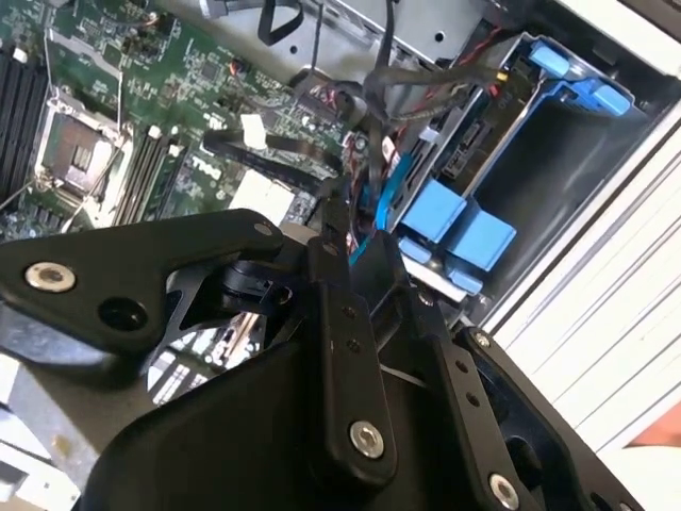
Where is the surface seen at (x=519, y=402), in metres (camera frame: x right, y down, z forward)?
(0.043, 0.035, 0.099)

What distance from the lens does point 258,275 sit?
0.330 feet

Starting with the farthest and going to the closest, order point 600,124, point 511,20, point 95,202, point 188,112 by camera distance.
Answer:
point 95,202
point 188,112
point 600,124
point 511,20

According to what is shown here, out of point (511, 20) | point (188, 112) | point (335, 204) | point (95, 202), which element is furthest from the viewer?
point (95, 202)

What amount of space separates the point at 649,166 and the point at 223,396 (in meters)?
0.392

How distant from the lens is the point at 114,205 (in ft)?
1.216

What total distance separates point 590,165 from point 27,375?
242 mm

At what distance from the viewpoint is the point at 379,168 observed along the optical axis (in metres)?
0.239

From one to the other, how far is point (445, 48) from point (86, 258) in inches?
8.70

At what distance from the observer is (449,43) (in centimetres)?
23.0

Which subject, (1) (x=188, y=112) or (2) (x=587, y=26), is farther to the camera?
(1) (x=188, y=112)

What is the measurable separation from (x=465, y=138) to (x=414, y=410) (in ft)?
0.499

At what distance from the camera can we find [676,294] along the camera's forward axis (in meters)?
0.370

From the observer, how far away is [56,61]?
1.095ft

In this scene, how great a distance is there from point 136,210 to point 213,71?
0.441ft

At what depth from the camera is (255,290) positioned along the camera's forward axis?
4.10 inches

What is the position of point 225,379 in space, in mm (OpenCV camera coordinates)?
(-19, 21, 71)

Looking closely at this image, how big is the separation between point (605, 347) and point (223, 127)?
40.1 cm

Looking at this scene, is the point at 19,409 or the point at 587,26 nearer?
the point at 19,409

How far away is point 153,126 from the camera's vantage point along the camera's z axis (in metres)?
0.330

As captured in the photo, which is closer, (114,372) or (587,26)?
(114,372)

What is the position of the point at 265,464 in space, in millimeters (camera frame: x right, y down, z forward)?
(-11, 31, 61)

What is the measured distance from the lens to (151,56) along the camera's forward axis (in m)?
0.323
